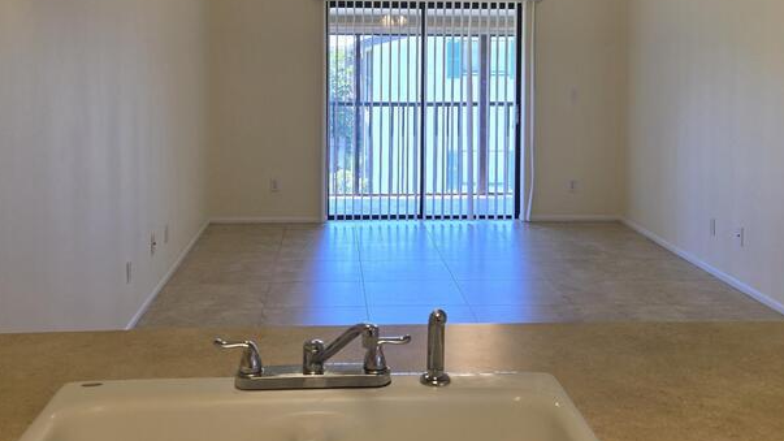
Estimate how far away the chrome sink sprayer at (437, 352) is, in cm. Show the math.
Opposite edges: (435, 308), (435, 386)
Physical span ≈ 13.3 cm
Apparent span = 386 - 308 = 78 px
Focal length ≈ 880 px
Depth = focal length × physical span / apparent span = 880 × 13.3 / 78 = 150.1 cm
